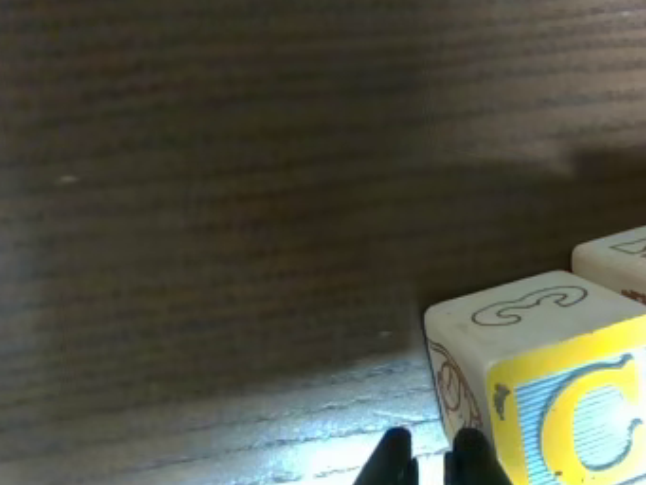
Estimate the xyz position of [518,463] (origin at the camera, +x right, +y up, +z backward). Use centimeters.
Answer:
(2.8, -3.1, -8.4)

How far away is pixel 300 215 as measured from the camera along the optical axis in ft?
0.358

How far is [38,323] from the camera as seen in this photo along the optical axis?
0.108m

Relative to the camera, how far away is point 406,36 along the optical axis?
10.6 cm

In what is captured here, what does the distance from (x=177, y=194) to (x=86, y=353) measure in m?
0.031

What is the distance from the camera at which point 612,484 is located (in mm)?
85

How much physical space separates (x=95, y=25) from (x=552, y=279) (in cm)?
8.7

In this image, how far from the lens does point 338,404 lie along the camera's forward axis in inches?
4.50

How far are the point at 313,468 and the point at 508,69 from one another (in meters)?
0.082

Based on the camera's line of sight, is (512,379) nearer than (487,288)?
Yes

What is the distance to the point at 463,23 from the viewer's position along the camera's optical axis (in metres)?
0.106

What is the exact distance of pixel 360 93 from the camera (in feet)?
0.351

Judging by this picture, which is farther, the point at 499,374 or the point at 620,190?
the point at 620,190

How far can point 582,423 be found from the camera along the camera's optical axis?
0.276ft

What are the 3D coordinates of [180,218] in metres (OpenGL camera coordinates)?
(-0.023, 0.004, -0.108)

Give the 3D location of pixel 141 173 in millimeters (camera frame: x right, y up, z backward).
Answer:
(-29, 11, -106)

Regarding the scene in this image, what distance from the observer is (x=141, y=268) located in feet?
0.356

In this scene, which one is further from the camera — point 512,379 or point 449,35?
point 449,35

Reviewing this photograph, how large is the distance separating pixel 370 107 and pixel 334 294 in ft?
0.110

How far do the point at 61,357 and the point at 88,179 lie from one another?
30 millimetres

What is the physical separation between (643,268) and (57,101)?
96 millimetres
